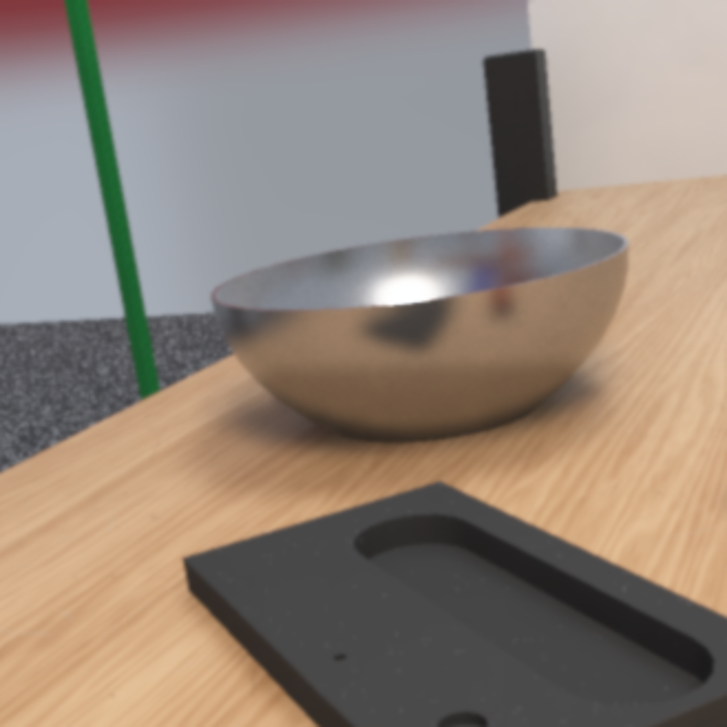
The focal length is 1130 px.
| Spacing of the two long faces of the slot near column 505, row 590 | 5 cm |
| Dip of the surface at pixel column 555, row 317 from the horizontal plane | 75 degrees |
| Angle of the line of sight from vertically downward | 77 degrees |
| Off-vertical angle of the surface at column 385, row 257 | 7 degrees |
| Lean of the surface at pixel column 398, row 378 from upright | 29 degrees |
